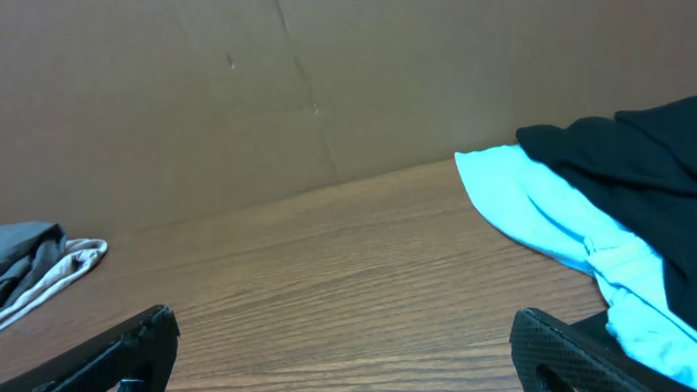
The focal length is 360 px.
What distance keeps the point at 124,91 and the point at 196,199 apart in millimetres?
219

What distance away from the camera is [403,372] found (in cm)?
28.4

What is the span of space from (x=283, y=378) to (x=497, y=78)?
1.675ft

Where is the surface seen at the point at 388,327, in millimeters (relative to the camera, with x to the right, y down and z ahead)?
(36, 121, 329)

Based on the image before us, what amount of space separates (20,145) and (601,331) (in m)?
0.881

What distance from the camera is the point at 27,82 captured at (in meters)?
0.577

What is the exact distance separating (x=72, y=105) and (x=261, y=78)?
1.086 ft

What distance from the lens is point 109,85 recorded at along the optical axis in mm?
575

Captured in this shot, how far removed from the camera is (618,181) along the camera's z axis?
37.0 cm

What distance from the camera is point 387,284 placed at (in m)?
0.381

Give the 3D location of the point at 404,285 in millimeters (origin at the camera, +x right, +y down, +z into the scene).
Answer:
(58, 93, 372)

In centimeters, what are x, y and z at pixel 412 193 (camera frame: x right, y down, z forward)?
(9.6, -0.3, 53.9)

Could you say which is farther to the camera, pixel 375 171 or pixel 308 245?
pixel 375 171

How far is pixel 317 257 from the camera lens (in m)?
0.462

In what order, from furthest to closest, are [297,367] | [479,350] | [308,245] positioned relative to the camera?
[308,245] → [297,367] → [479,350]

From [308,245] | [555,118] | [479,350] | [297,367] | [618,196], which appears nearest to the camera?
[479,350]

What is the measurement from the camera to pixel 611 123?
0.511 metres

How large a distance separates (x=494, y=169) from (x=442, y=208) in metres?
0.109

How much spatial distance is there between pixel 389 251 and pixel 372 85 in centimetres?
27.8

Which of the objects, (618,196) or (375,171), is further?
(375,171)

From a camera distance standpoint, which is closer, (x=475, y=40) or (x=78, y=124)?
(x=475, y=40)

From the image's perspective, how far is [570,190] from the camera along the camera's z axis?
1.348ft

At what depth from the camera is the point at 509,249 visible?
1.230ft
